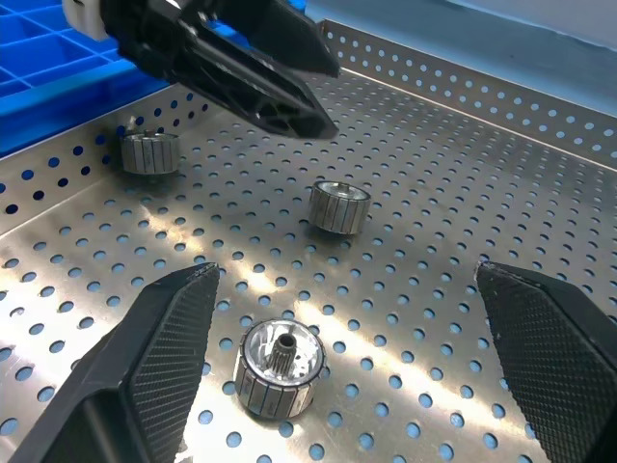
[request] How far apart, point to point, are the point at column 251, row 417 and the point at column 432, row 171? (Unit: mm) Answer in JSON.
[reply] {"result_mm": 253}
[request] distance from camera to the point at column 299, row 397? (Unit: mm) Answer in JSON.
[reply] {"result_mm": 158}
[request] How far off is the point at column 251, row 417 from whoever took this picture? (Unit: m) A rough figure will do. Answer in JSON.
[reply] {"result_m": 0.17}
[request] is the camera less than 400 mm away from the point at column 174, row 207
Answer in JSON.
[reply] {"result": true}
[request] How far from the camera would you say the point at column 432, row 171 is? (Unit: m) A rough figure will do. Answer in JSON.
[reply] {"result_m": 0.33}
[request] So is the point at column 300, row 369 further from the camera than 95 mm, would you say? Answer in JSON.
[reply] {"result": true}
